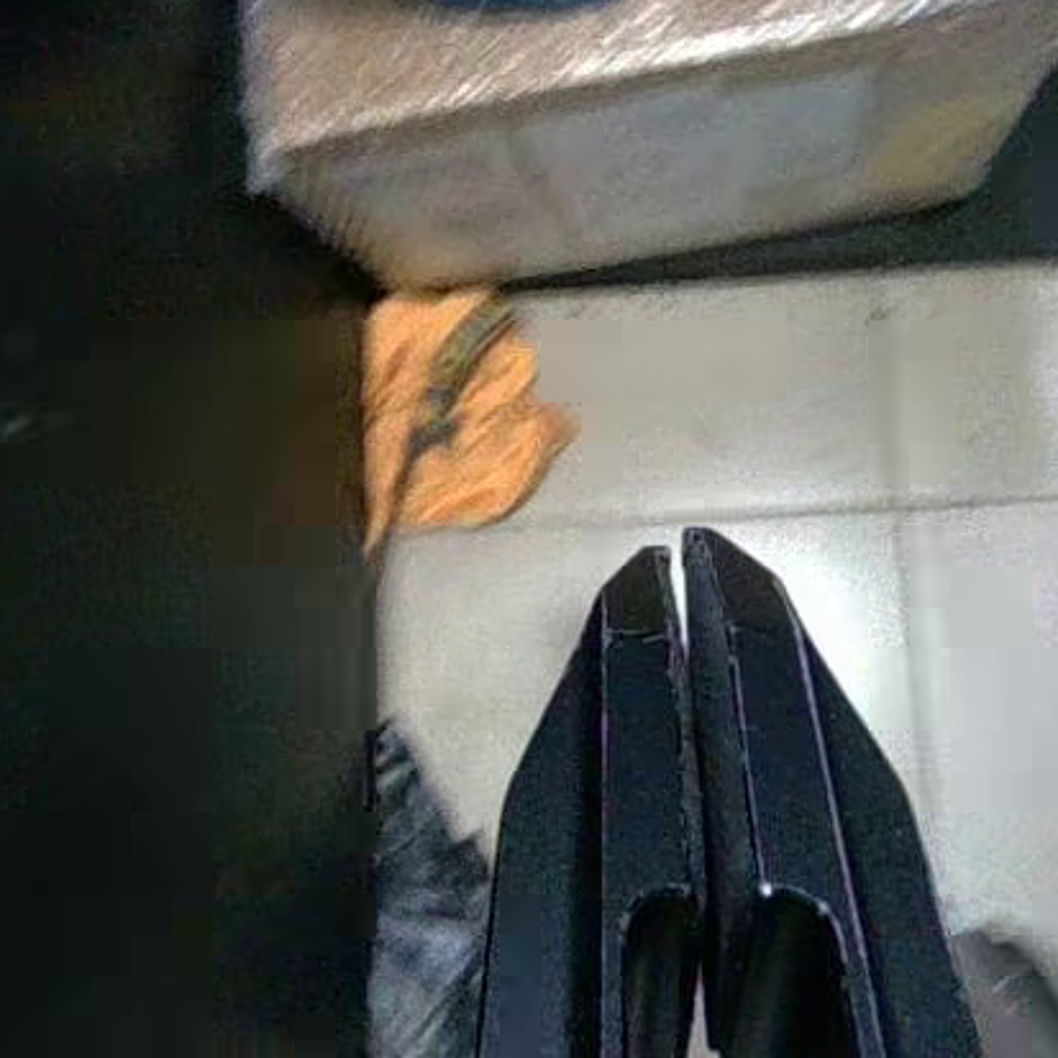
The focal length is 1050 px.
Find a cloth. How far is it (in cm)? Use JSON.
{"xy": [475, 475], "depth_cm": 76.6}
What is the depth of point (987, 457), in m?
0.724
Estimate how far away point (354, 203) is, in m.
0.602
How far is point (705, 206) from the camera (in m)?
0.673
